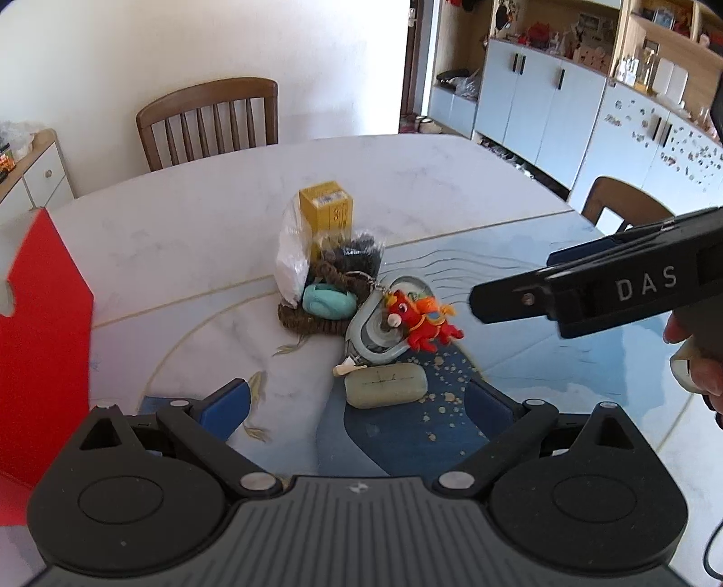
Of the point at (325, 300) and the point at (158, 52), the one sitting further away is the point at (158, 52).
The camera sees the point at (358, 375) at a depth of 20.5 cm.
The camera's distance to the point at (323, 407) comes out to 20.6 cm.
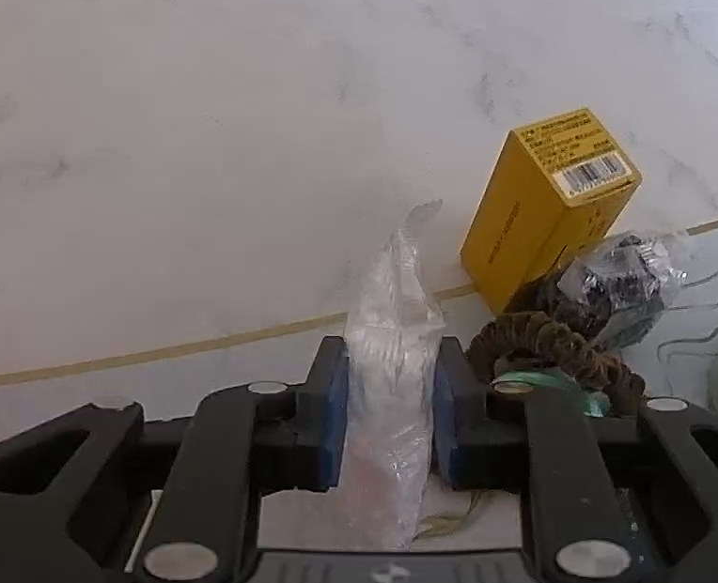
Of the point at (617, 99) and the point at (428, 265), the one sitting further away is the point at (617, 99).
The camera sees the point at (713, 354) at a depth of 24.7 cm.
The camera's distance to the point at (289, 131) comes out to 28.4 cm.
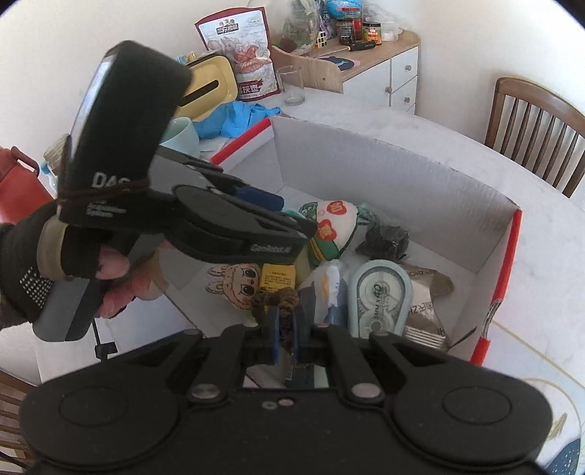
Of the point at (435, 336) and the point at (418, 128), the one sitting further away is the point at (418, 128).
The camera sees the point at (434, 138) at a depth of 38.8 cm.
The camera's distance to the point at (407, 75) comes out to 76.2 cm.
